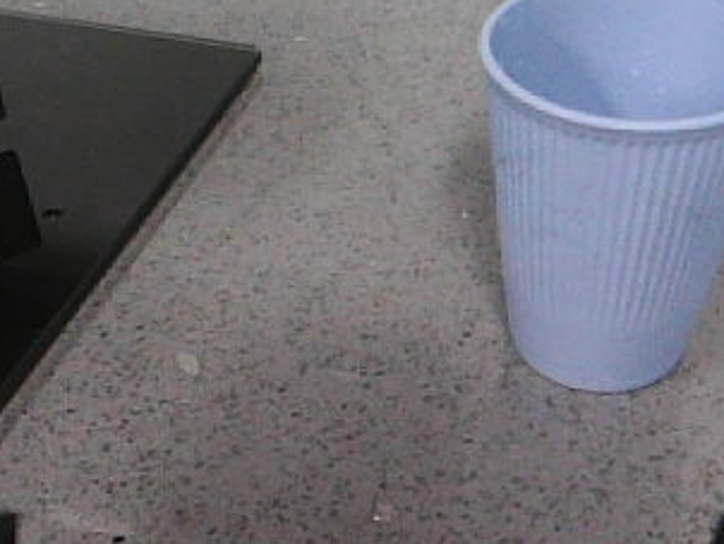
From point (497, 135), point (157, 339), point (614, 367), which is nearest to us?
point (497, 135)

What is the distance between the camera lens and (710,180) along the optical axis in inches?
11.73

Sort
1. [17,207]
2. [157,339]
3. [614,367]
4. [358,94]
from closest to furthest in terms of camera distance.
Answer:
1. [614,367]
2. [157,339]
3. [17,207]
4. [358,94]

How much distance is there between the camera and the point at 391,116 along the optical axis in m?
0.490

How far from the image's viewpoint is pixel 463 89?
503 millimetres

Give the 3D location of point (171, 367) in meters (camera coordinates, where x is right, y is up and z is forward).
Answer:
(-0.062, -0.031, 0.380)

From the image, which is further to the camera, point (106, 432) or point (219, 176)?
point (219, 176)

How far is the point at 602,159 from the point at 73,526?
17.8cm

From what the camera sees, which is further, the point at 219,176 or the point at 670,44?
the point at 219,176

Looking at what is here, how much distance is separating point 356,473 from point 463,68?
0.232 m

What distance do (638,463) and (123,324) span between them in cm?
17.5

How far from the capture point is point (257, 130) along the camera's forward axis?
486 millimetres

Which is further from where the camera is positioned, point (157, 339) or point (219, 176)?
point (219, 176)

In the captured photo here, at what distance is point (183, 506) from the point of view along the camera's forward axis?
13.26 inches

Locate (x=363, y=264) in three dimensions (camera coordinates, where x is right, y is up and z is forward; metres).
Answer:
(0.000, 0.003, 0.417)

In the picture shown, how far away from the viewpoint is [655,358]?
35.3 centimetres

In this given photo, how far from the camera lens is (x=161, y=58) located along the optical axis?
0.515 m

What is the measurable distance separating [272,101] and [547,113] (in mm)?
229

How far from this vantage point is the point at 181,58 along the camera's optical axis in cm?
51.4

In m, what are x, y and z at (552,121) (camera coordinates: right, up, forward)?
(0.048, 0.038, 0.292)

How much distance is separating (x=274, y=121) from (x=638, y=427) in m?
0.213

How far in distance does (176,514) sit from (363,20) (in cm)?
29.0

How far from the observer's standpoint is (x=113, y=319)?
15.71 inches
